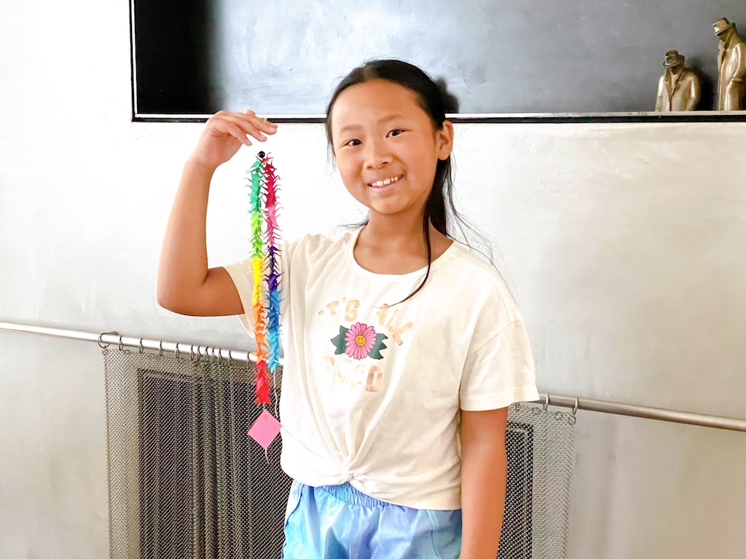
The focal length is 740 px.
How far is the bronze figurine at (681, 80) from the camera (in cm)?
121.3
